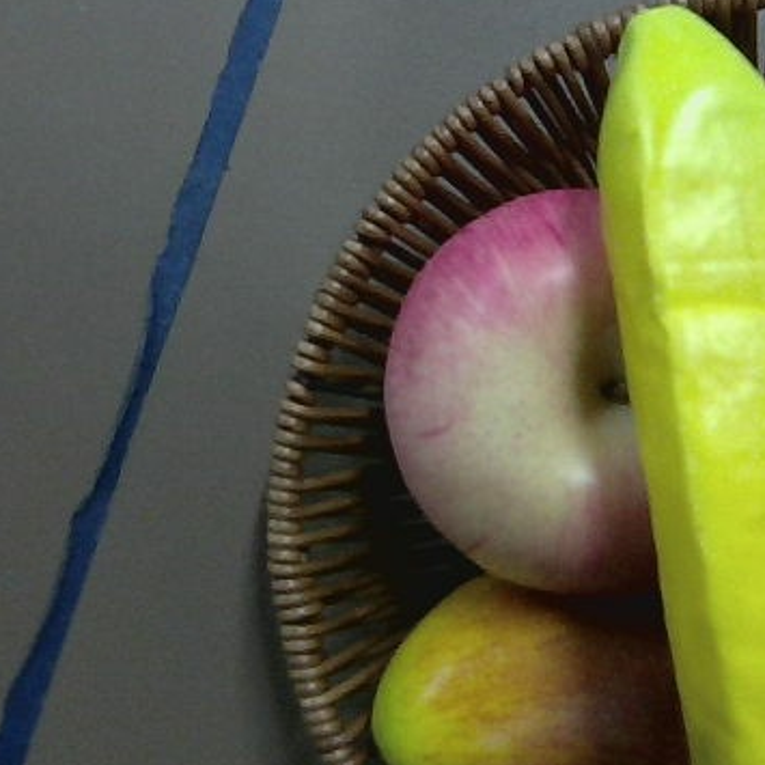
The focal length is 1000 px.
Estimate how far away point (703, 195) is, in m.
0.146
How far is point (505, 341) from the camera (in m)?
0.176
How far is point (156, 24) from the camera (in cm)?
27.0
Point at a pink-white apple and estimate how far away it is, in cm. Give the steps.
Location: (507, 412)
Edges: (478, 219), (537, 587)
Size in the image = √((537 − 478)² + (587 − 219)²) = 373 px
True size ≈ 6.9 cm
Distance from the camera = focal length × true size ÷ size in the image = 1000 × 6.9 ÷ 373 = 18.5 cm
